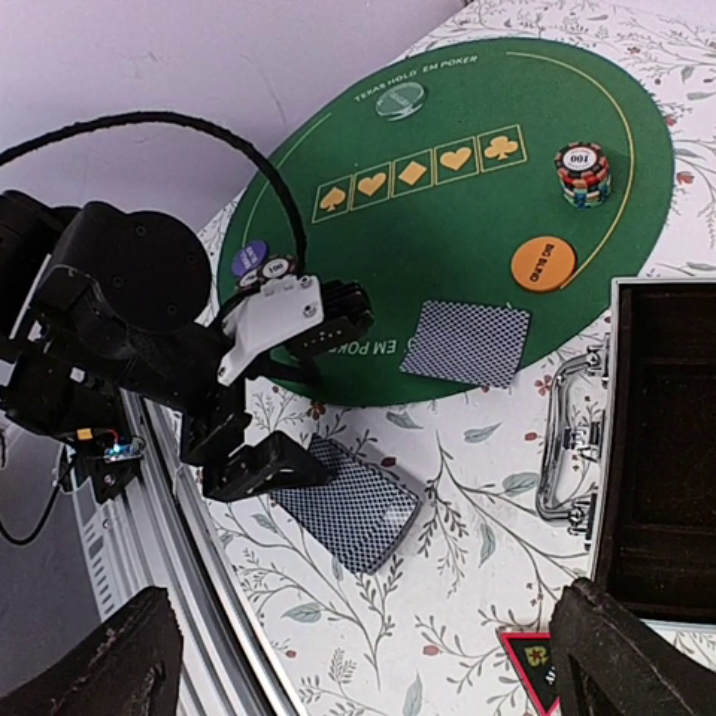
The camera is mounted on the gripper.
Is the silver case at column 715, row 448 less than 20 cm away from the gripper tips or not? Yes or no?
no

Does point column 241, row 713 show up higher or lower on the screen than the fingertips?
lower

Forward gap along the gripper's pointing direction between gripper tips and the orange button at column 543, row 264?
28.5 cm

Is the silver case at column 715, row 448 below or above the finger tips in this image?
above

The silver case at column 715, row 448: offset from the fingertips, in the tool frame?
20.3 cm to the right, then 6.3 cm down, then 13.1 cm forward

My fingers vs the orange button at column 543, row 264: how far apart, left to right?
13.5 cm to the right

